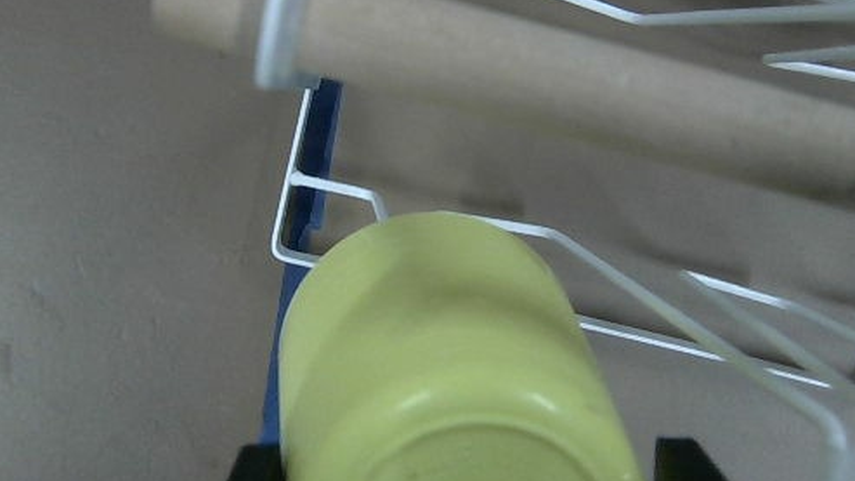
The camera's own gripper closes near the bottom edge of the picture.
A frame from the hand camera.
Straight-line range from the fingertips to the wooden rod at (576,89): 9.2cm.
